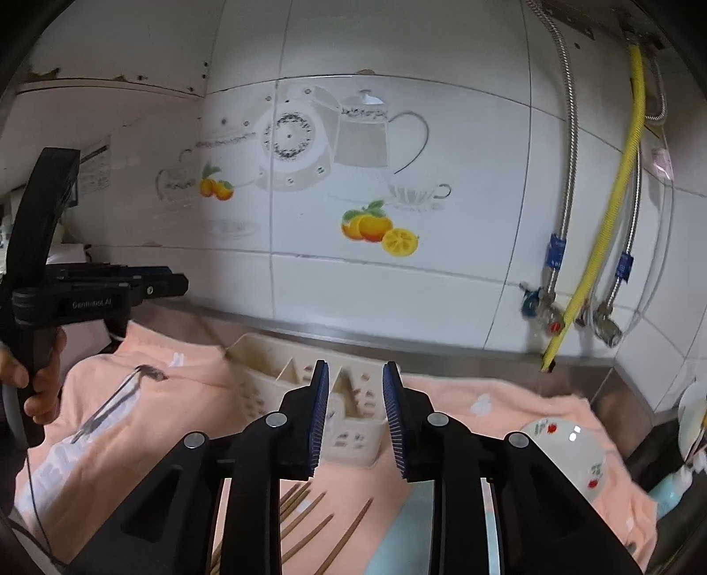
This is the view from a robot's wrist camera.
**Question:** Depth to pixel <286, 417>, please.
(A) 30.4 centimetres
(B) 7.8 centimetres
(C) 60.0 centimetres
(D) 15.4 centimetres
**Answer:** B

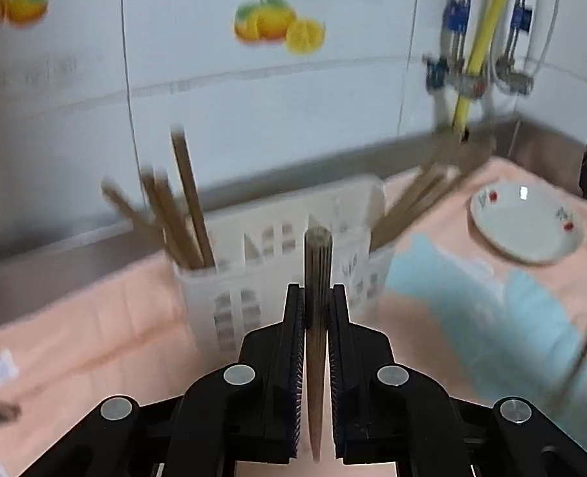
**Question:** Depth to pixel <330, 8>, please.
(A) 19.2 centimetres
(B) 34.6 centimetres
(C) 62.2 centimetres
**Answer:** B

